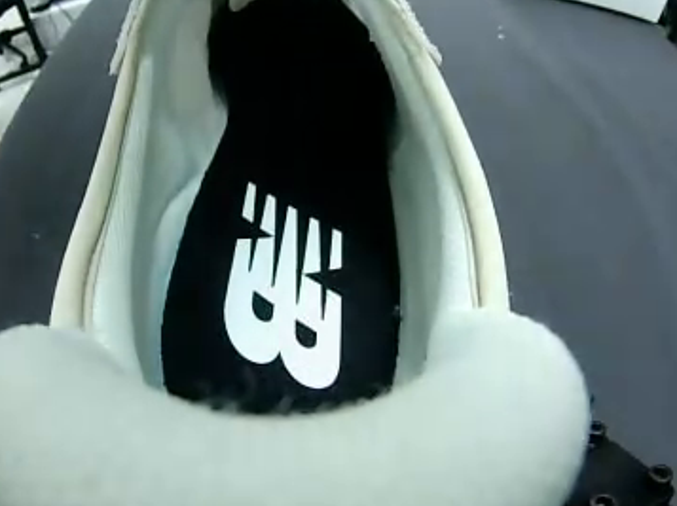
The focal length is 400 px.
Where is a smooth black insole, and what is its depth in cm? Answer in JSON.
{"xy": [283, 290], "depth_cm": 10.0}
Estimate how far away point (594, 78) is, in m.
0.231
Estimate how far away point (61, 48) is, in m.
0.265
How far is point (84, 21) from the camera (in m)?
0.290
